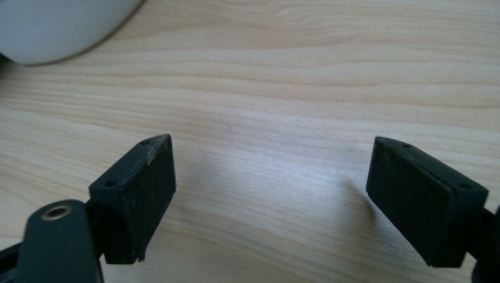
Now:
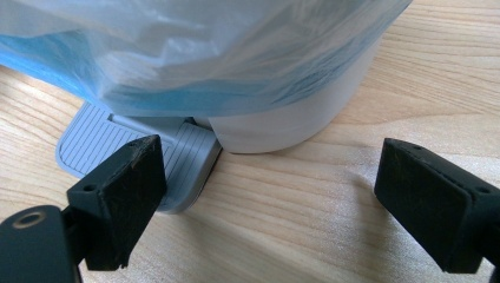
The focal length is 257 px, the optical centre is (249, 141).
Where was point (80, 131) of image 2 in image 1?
out of view
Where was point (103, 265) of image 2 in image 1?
on the gripper
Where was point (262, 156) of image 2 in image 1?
[49, 65]
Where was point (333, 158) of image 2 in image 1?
[102, 61]
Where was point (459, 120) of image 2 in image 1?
[200, 29]
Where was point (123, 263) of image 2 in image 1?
on the gripper
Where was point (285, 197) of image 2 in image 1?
[59, 88]
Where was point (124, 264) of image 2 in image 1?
on the gripper
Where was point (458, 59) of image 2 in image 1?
out of view
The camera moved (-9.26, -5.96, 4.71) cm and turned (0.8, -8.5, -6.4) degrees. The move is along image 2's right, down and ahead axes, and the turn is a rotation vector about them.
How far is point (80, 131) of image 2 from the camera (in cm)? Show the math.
Match in image 1: out of view, so can't triangulate
Estimated depth ~ 11.1 cm
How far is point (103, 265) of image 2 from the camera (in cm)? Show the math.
Match in image 1: it moves with the camera, so can't triangulate
Estimated depth ~ 6.2 cm
